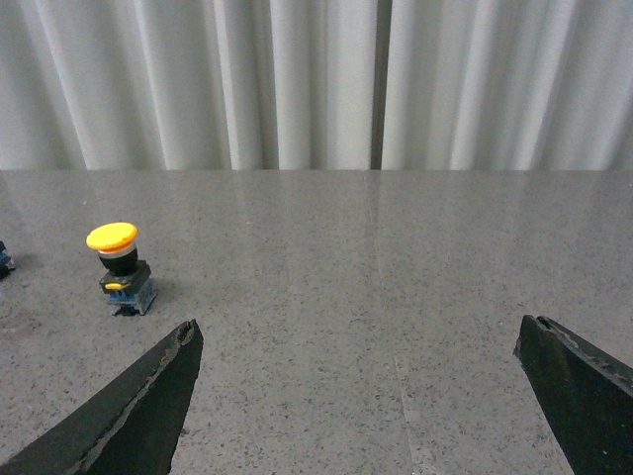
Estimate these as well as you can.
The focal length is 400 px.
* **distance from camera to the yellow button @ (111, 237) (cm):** 32
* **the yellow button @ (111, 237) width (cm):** 4
